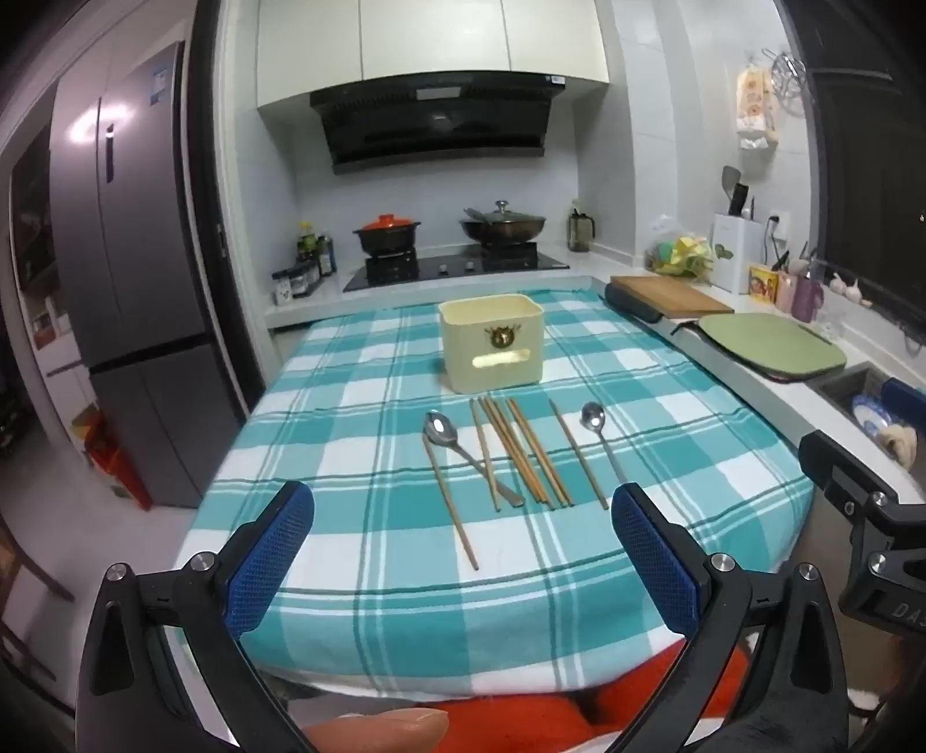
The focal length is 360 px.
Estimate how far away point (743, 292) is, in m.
0.840
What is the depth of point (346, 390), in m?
0.685
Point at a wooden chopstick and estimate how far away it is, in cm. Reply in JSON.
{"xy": [426, 440], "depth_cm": 51.2}
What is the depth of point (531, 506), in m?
0.376
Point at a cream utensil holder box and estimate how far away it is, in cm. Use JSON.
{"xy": [493, 336], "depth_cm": 55.4}
